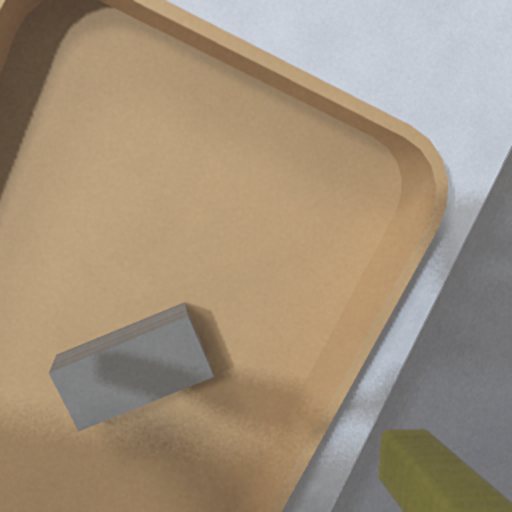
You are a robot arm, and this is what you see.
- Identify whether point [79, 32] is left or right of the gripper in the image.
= left
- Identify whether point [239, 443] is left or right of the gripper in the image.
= right
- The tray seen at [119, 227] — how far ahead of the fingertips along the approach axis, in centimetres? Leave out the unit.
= 10
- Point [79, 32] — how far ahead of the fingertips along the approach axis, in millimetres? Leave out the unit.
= 95
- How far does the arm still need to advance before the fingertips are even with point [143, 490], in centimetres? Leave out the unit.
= 11
